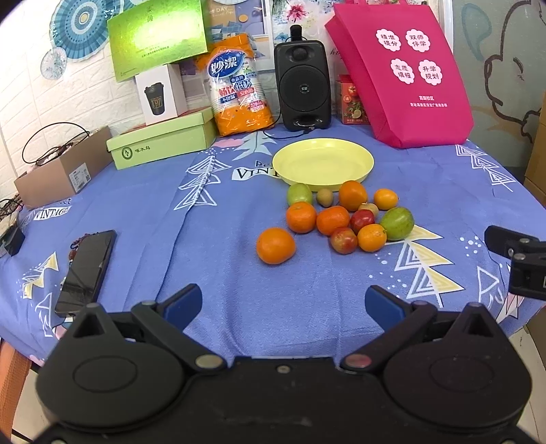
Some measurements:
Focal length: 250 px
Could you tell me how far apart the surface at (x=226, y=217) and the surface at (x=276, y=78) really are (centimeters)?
Looks like 38.5 centimeters.

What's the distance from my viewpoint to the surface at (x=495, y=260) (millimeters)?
That's 226 millimeters.

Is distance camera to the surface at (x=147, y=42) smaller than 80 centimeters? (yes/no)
yes

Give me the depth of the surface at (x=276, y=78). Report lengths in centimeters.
53.5 centimeters, roughly.

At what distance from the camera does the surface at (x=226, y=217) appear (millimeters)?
Its depth is about 362 millimeters.

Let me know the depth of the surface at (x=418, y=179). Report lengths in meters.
Around 0.403 meters.

